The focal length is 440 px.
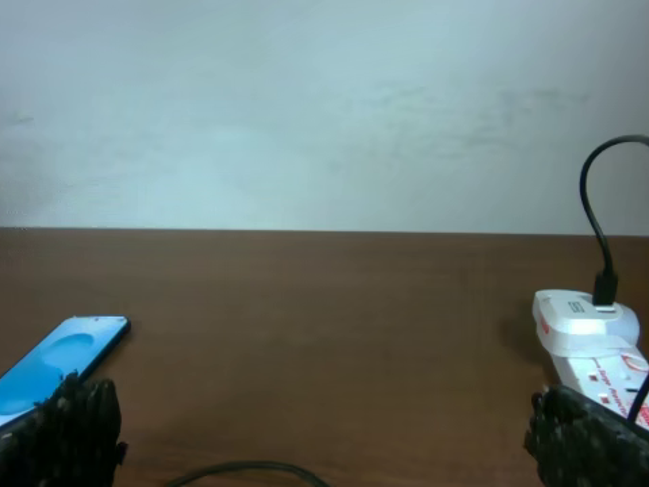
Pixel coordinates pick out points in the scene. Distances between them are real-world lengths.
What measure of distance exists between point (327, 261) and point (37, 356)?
12.86 inches

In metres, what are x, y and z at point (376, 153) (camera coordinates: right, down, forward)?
(0.071, -0.122, 0.595)

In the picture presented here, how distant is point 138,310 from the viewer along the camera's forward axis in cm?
49.0

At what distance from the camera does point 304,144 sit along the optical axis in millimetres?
604

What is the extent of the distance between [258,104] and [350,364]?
14.63 inches

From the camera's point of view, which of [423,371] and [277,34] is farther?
[277,34]

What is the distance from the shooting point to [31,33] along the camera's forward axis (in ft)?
1.936

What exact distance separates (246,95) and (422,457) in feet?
1.574

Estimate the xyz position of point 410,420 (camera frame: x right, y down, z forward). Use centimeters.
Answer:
(6.6, 13.4, 33.2)

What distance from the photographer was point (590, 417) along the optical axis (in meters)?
0.077

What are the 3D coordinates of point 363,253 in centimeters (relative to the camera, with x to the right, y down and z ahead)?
(5.2, 1.3, 58.6)

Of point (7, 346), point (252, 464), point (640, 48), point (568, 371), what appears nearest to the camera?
point (252, 464)

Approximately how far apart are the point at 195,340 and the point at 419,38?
431 millimetres

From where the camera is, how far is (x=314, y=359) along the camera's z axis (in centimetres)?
40.1

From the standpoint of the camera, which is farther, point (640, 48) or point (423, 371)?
point (640, 48)

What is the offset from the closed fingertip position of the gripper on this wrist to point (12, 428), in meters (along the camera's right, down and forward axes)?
(-0.051, -0.005, -0.025)

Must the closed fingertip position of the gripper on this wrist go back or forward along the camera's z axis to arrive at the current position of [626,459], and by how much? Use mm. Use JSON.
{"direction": "back", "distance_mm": 28}

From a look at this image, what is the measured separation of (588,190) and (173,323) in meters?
0.546

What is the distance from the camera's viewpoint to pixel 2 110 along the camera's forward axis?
25.41 inches

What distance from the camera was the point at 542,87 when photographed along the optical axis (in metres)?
0.530

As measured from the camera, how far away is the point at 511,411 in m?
0.333

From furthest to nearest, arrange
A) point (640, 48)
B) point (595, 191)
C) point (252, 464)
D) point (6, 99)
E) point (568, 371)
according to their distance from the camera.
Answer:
point (6, 99), point (595, 191), point (640, 48), point (568, 371), point (252, 464)

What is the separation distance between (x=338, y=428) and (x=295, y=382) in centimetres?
6.1

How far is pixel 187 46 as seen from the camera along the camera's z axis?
1.870 feet

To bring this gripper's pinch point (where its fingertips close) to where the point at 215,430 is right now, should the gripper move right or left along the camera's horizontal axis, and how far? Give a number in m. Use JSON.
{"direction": "left", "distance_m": 0.084}

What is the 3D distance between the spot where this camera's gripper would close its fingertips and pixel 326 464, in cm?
23.7

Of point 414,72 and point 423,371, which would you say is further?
point 414,72
